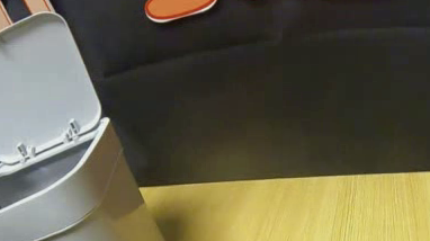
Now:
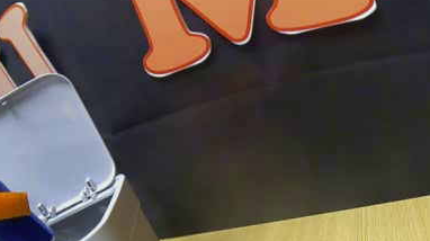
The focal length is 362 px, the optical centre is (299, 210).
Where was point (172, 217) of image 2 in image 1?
[155, 165]
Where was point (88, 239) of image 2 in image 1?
[63, 182]
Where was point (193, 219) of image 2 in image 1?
[176, 168]
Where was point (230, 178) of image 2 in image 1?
[220, 133]
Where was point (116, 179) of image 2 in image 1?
[100, 122]
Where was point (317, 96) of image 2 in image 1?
[323, 57]
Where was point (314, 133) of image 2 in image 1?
[313, 95]
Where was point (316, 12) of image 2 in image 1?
out of view
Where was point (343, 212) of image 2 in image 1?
[332, 179]
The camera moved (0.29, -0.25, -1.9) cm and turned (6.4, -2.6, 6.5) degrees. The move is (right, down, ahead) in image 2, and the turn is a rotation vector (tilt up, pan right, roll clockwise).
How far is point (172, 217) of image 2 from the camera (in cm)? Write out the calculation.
Match in image 1: (155, 165)
Lens distortion: too large to triangulate
Depth by eye: about 70.4 cm
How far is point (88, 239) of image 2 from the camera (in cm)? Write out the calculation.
Match in image 1: (63, 182)
Lens distortion: too large to triangulate
Depth by eye: about 28.6 cm
